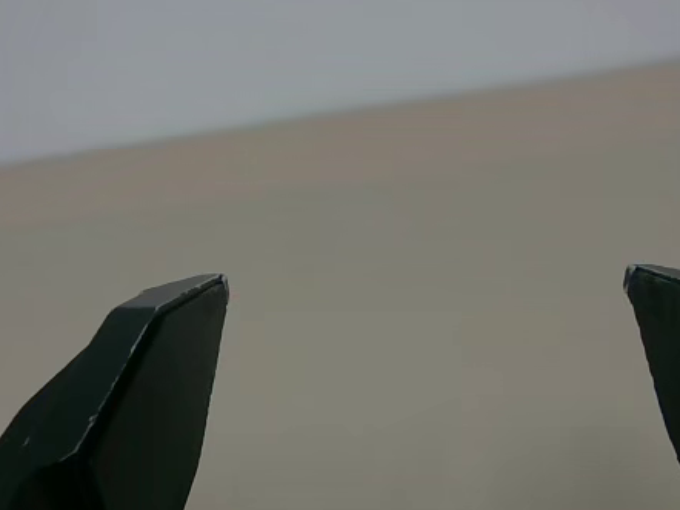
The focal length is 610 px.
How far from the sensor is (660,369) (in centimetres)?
9.3

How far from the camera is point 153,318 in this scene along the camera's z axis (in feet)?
0.248

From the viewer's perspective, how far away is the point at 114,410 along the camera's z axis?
6.4cm

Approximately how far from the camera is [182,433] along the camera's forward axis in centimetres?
8.2

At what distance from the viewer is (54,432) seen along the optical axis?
0.202 ft

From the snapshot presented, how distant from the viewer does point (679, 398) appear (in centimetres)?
8.7

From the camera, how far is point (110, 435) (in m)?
0.063

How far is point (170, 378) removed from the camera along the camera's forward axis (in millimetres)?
78

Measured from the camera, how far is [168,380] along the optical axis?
0.078 meters
